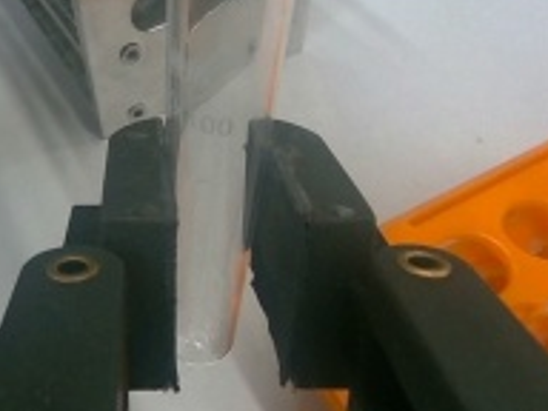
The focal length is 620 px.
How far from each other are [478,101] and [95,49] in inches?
6.26

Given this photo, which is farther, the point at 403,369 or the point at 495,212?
the point at 495,212

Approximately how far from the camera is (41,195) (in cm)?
22.8

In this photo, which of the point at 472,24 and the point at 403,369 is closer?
the point at 403,369

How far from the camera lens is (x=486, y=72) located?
0.284m

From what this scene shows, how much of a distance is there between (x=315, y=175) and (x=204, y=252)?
2.1 centimetres

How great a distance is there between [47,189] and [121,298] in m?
0.180

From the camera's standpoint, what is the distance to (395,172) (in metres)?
0.248

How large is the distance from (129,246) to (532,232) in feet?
0.445

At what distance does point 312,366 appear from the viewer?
0.280 ft

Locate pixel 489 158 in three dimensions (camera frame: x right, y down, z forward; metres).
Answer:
(0.081, -0.018, 0.255)

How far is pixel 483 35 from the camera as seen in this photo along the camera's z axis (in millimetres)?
299

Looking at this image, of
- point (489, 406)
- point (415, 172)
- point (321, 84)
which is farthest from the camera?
point (321, 84)

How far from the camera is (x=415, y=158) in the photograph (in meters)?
0.252

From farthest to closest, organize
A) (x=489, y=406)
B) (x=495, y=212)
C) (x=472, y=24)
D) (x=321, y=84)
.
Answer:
1. (x=472, y=24)
2. (x=321, y=84)
3. (x=495, y=212)
4. (x=489, y=406)

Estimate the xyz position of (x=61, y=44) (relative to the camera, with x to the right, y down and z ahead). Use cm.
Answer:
(-8.5, -6.5, 23.7)

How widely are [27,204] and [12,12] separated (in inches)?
4.81

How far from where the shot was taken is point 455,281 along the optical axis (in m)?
0.075

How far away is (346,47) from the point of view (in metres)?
0.289

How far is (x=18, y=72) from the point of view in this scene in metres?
0.267

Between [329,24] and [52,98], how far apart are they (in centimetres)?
13.4

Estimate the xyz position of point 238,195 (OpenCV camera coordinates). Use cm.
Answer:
(-0.5, -0.1, 8.8)
